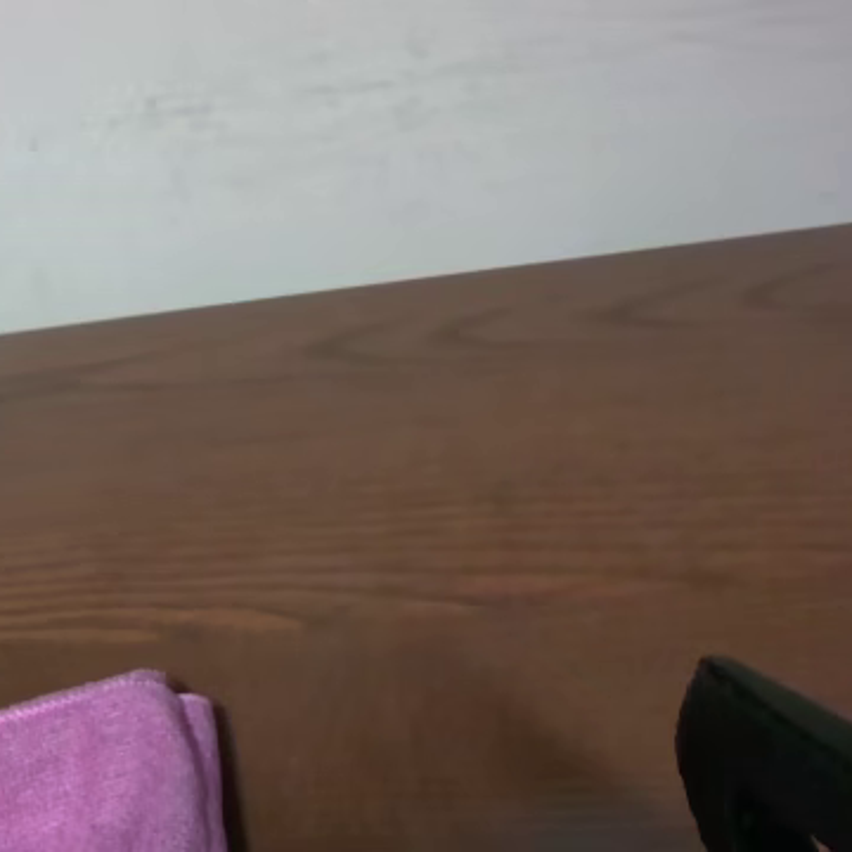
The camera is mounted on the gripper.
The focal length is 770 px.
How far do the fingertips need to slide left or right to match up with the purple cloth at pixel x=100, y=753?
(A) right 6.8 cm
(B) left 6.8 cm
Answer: B
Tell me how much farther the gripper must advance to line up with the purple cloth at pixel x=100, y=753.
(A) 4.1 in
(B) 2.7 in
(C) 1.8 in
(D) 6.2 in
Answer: A
